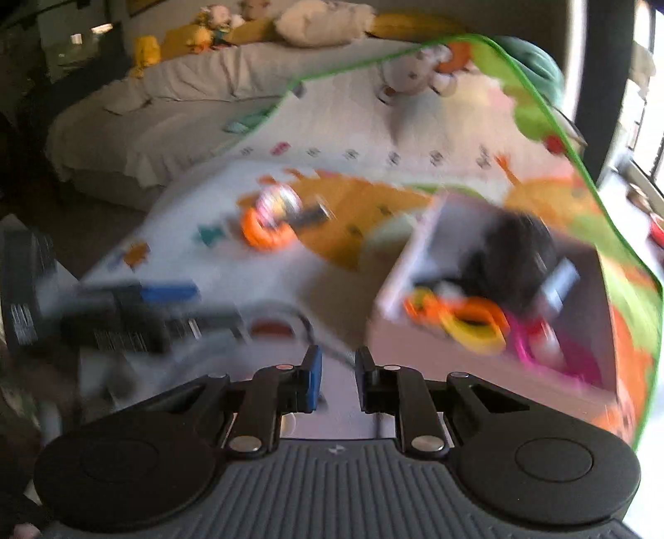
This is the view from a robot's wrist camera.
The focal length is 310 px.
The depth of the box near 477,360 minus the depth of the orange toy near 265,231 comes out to -5.5 inches.
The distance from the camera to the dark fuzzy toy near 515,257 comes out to 9.6 inches.
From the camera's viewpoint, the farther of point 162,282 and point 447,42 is point 447,42.
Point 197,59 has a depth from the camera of 48.7 inches.
